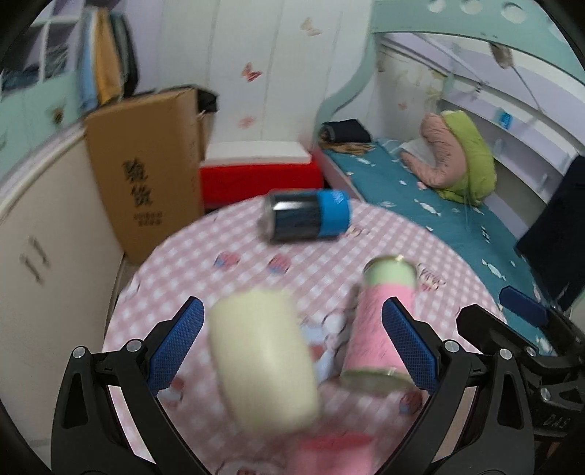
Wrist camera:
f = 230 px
Relative to the camera, the surface at (128,251) sits at a depth of 96.3 centimetres.
The z-distance from the camera to the surface at (251,209) is 36.1 centimetres.
The surface at (373,172) sits 122.2 centimetres from the camera.
The surface at (130,264) appears at a camera distance of 102.2 centimetres.
From where the picture was taken, the surface at (249,344) is about 13.5 centimetres away.
